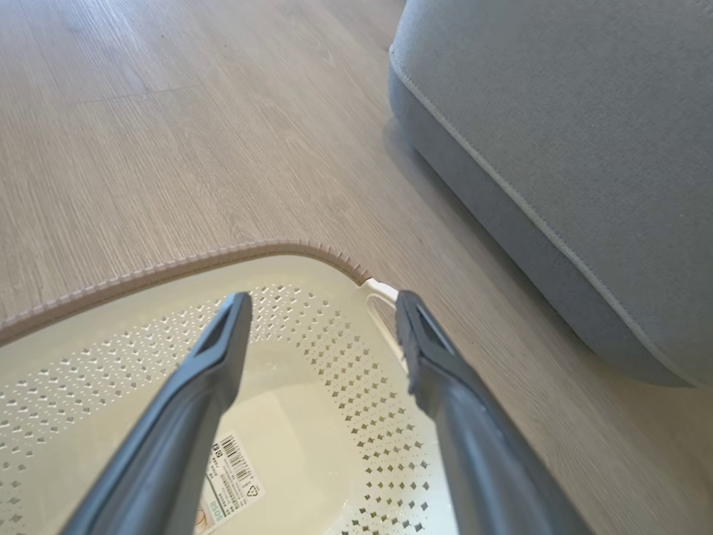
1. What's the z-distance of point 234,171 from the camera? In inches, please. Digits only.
18.1
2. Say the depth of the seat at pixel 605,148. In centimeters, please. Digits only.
34.7
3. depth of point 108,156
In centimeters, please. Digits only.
40.7
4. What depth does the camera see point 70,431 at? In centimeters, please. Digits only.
25.5
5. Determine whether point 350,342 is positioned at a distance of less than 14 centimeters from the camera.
No
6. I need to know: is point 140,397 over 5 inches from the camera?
Yes
